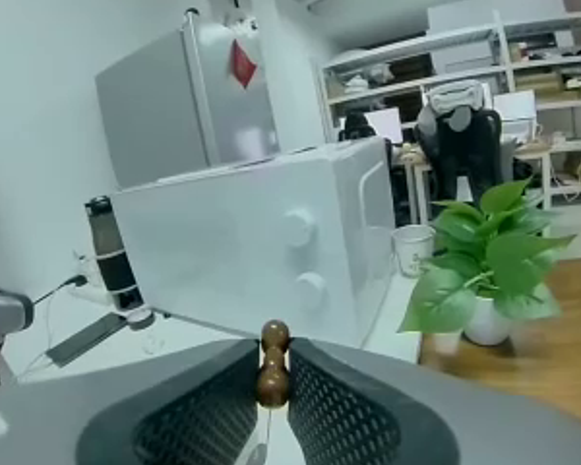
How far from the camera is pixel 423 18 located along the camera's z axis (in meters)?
3.122

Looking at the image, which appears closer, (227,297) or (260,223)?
(260,223)

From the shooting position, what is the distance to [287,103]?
2.350 m

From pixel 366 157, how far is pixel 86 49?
1283mm

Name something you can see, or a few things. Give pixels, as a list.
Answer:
- small spoon (274, 355)

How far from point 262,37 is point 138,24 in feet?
3.125

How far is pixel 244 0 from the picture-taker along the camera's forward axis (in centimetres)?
159.4

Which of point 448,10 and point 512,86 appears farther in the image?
point 448,10

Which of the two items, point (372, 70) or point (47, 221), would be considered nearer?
point (47, 221)

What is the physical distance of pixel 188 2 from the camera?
132.0 centimetres

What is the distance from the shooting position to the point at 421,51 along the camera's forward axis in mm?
2776

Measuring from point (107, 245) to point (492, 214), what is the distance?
68.2 centimetres

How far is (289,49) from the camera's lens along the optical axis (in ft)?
8.457

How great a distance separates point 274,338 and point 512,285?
23.4 centimetres

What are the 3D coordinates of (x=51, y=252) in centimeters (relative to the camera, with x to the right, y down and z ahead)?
(-87.8, 9.3, 90.0)

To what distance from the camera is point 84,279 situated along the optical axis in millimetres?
707

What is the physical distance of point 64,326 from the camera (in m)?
0.541

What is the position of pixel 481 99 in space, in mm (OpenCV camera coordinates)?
(1002, -668, 1283)
